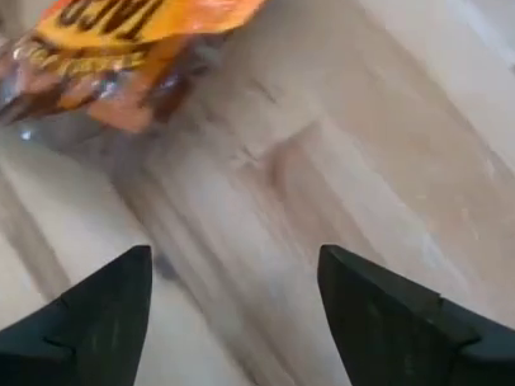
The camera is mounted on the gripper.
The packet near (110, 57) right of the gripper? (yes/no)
no
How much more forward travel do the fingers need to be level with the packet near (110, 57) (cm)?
I'd say 3.0 centimetres.
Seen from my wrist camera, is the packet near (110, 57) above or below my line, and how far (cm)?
Roughly 5.1 centimetres up.
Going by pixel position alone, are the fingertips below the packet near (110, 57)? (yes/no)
Yes.
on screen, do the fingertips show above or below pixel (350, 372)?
In the photo, the fingertips are above pixel (350, 372).
